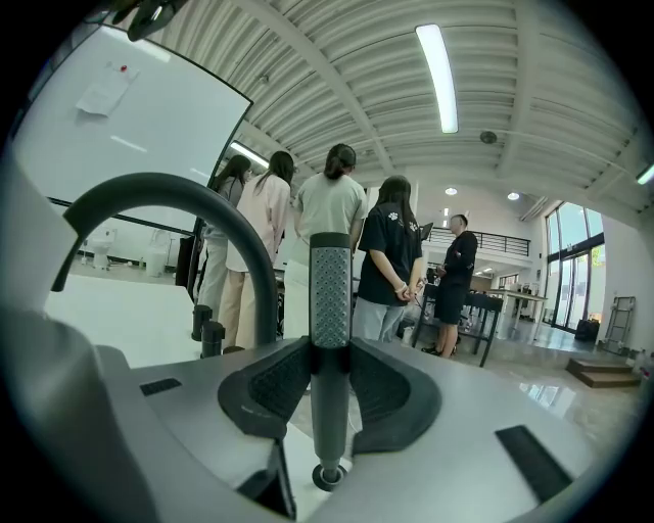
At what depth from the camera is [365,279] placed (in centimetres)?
82.4

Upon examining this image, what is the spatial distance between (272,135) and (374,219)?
2.737 m

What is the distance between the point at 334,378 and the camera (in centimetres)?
9.5

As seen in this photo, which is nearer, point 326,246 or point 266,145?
point 326,246

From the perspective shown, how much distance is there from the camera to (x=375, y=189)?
115.85 inches

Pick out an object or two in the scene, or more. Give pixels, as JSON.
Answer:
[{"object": "small round holder", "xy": [327, 476]}]

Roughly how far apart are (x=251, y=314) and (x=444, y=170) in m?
3.184

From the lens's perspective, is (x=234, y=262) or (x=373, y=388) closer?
(x=373, y=388)

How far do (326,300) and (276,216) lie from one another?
942 millimetres

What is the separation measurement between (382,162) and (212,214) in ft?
9.390

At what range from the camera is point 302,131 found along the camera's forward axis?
6.619ft

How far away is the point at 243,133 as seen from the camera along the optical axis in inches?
75.59

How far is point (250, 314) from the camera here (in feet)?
2.973

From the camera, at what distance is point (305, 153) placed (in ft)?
8.493

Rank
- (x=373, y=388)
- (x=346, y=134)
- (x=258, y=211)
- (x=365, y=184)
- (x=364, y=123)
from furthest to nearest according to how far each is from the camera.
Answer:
(x=365, y=184)
(x=346, y=134)
(x=364, y=123)
(x=258, y=211)
(x=373, y=388)

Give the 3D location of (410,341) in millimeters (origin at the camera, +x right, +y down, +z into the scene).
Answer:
(1047, 1031, 1762)

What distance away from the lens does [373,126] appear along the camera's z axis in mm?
1676

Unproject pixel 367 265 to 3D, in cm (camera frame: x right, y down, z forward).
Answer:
(20.1, 1.0, 82.4)
